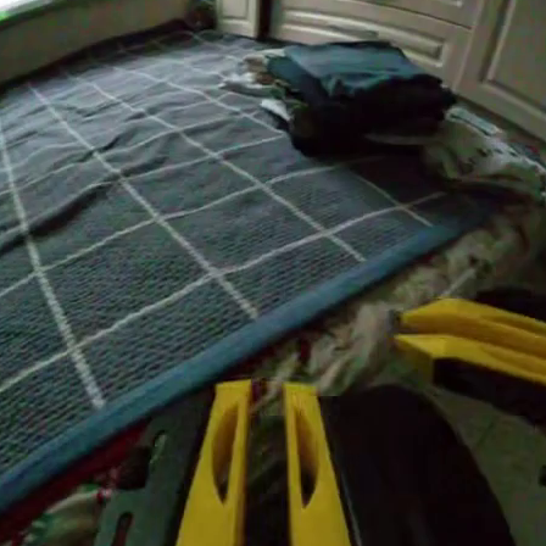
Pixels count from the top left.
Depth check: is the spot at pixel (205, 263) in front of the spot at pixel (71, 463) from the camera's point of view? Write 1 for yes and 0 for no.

0

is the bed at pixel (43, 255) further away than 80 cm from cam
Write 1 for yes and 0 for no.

0

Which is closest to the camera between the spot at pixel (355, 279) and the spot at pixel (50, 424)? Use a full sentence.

When the spot at pixel (355, 279) and the spot at pixel (50, 424) are compared by distance to the camera, the closer is the spot at pixel (50, 424).

